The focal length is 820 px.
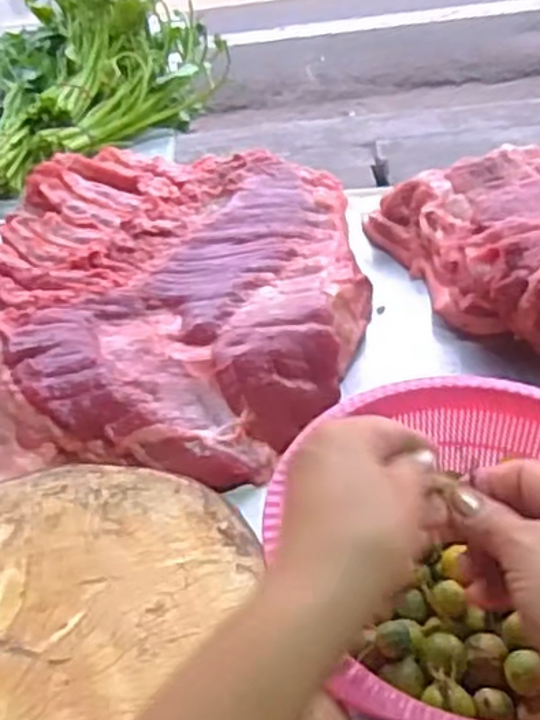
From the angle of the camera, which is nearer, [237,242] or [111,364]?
[111,364]

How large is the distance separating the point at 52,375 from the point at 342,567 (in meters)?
0.360

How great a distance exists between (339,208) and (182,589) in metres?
0.438

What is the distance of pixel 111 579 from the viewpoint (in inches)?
17.78

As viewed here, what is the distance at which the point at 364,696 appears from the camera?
0.395 meters

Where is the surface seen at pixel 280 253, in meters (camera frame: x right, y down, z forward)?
(0.009, -0.094, 0.716)

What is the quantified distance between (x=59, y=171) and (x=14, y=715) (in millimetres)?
541

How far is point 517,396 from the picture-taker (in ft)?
1.768

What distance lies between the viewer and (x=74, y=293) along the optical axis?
0.690 metres

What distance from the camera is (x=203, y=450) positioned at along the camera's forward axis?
1.966 ft

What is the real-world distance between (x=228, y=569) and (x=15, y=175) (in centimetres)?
60.6

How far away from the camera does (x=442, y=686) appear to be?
0.449 metres

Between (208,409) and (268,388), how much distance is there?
0.048 metres

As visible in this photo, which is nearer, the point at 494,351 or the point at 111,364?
the point at 111,364

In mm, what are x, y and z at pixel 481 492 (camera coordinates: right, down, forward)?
(105, 65, 422)

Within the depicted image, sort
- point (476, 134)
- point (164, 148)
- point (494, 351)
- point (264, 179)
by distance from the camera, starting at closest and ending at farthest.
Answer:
point (494, 351) → point (264, 179) → point (164, 148) → point (476, 134)

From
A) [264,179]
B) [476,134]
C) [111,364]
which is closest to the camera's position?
[111,364]

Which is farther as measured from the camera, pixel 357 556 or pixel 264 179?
pixel 264 179

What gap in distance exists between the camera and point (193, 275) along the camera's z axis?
0.701m

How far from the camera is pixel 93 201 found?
30.72 inches

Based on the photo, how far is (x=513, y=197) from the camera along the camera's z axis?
2.333 ft

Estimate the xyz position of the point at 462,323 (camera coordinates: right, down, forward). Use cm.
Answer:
(16.1, -3.2, 69.6)

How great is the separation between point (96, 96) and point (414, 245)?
44.7 centimetres
